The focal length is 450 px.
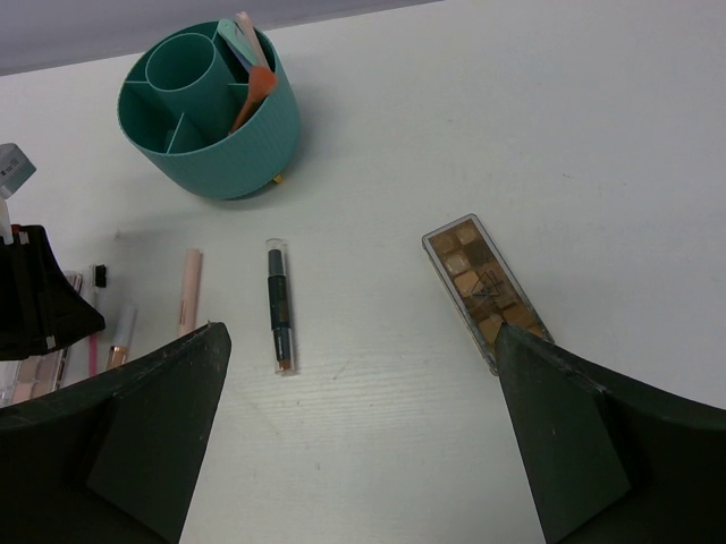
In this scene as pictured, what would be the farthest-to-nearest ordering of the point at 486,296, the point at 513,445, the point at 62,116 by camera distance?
the point at 62,116
the point at 486,296
the point at 513,445

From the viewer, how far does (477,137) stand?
42.1cm

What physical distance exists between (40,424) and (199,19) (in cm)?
61.5

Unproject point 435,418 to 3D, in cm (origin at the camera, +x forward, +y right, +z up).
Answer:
(34.0, 5.8, -11.3)

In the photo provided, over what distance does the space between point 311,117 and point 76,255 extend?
0.28m

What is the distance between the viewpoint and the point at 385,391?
354mm

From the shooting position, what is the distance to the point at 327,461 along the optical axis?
34.3cm

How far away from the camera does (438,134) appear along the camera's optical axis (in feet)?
1.41

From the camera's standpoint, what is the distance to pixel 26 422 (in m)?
0.07

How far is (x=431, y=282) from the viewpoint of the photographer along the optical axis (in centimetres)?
37.9

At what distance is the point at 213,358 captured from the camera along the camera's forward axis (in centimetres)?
13.6

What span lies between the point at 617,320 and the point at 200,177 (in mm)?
360

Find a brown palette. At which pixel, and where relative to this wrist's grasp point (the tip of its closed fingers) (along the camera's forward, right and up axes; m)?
(482, 283), offset (0.214, 0.100, 0.010)

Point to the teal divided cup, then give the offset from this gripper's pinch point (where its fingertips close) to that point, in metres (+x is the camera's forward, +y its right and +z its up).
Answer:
(210, 113), offset (0.229, -0.127, 0.154)

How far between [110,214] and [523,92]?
1.441 feet

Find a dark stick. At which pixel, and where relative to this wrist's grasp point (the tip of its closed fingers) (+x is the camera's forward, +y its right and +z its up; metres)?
(277,304), offset (0.235, -0.070, -0.008)

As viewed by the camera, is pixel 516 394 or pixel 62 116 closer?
pixel 516 394

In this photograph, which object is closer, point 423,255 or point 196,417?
point 196,417

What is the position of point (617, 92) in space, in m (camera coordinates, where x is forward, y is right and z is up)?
(0.411, 0.241, 0.166)

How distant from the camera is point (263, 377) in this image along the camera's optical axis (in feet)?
1.23
